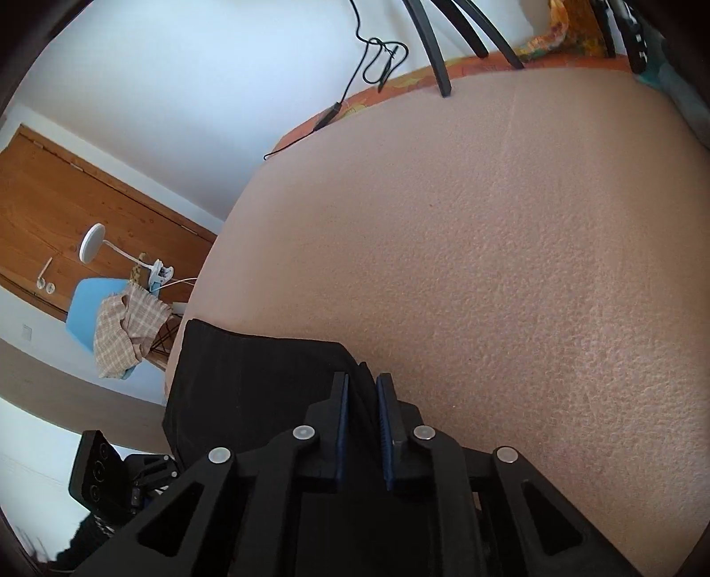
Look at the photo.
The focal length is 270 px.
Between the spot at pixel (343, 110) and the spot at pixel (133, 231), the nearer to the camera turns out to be the spot at pixel (343, 110).
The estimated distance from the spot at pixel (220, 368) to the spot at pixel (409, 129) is 30.5 cm.
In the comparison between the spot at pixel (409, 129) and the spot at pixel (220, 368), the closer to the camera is the spot at pixel (409, 129).
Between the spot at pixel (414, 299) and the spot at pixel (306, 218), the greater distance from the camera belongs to the spot at pixel (306, 218).
